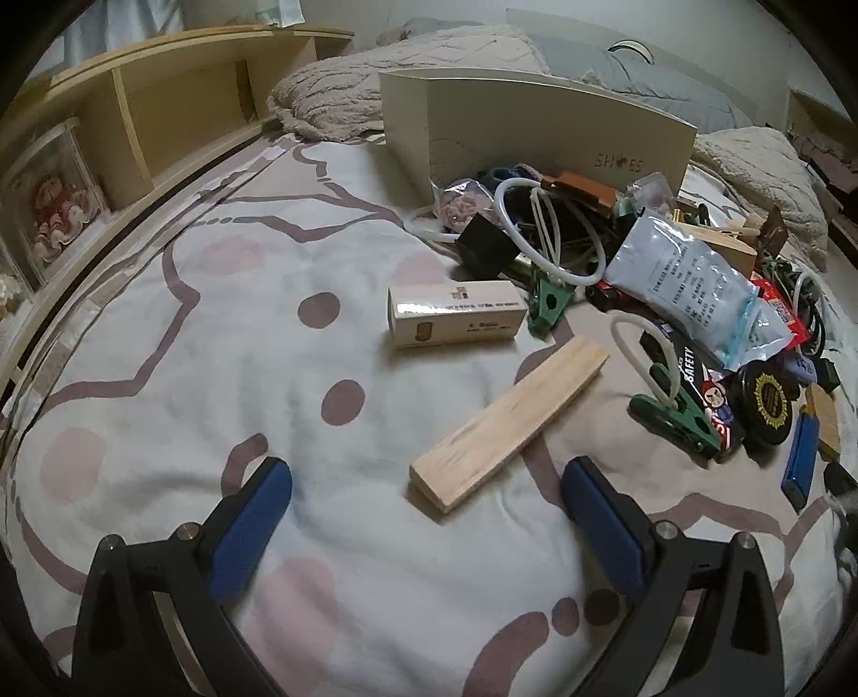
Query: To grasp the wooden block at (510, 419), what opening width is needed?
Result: 1.9 cm.
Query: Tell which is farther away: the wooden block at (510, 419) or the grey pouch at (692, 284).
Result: The grey pouch.
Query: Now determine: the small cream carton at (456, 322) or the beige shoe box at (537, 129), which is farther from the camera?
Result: The beige shoe box.
